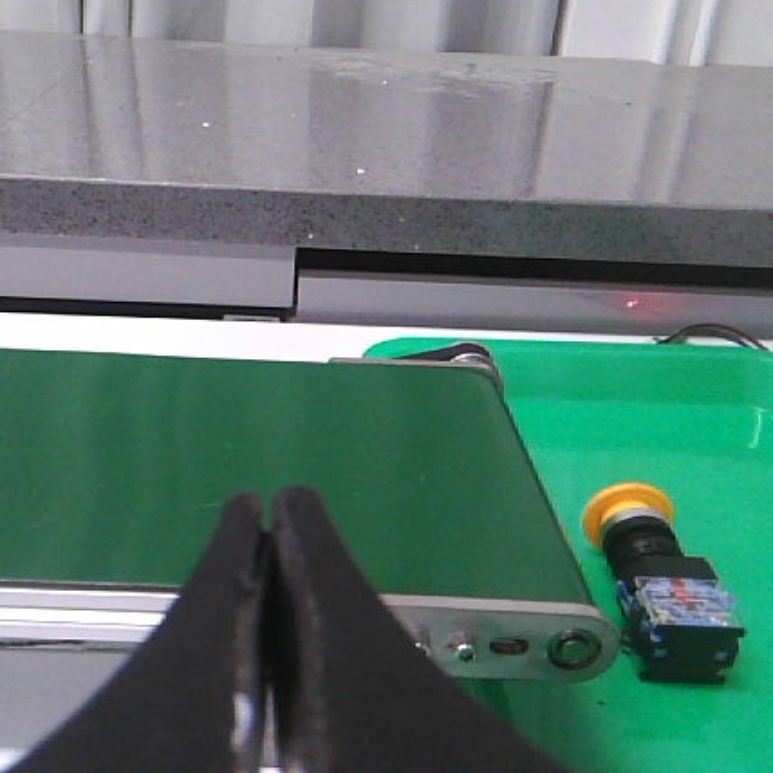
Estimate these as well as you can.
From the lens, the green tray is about 499mm away.
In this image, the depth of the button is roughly 346mm.
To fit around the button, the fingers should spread 38mm.
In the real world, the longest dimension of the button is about 84mm.
